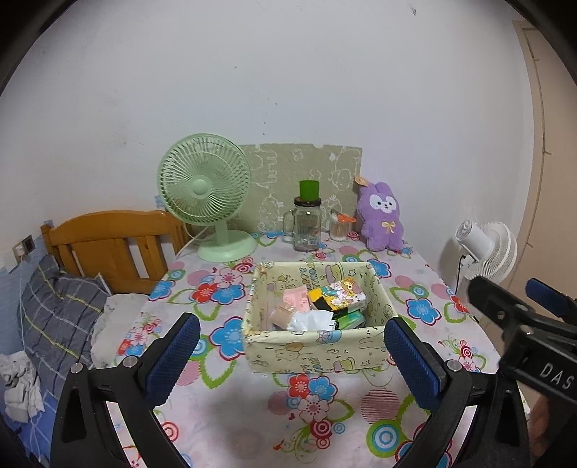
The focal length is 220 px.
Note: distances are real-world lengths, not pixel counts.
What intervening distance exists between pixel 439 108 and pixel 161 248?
114.2cm

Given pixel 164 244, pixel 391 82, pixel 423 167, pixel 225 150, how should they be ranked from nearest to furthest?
pixel 225 150 < pixel 391 82 < pixel 423 167 < pixel 164 244

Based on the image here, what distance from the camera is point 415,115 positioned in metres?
0.555

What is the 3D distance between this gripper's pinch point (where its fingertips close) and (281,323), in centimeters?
17.1

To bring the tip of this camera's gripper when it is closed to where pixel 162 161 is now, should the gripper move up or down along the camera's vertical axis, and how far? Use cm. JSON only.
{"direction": "up", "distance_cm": 23.0}

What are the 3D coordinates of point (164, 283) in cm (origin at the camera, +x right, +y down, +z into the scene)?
(-30.6, 7.8, 47.2)

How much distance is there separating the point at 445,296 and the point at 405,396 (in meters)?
0.289

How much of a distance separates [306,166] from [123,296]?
0.718 m

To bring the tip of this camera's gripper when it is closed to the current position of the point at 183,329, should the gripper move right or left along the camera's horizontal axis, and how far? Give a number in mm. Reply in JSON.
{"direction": "left", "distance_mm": 50}

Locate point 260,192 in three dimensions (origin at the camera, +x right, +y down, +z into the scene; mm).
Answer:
(-93, -186, 671)

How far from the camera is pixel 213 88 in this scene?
19.63 inches

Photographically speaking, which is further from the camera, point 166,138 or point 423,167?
point 423,167

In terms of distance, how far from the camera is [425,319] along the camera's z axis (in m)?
0.366

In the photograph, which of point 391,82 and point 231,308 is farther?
point 391,82

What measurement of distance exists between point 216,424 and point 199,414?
0.094 feet

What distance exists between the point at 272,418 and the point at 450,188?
36.24 inches

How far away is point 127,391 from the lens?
0.154 ft

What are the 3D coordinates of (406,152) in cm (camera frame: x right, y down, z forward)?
(38.9, -33.5, 62.1)

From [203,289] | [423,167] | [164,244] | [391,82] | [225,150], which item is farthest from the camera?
[164,244]

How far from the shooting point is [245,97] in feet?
1.724

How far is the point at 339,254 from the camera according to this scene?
23.56 inches

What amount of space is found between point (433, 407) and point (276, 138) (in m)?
0.676

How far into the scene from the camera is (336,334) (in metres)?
0.236

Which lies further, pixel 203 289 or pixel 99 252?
pixel 99 252

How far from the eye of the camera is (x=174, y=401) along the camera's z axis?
8.98 inches

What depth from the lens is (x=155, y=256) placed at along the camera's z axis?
2.344ft

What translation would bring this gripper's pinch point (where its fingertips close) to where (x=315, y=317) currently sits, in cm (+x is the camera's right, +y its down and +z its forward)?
(3.1, 5.0, 14.4)
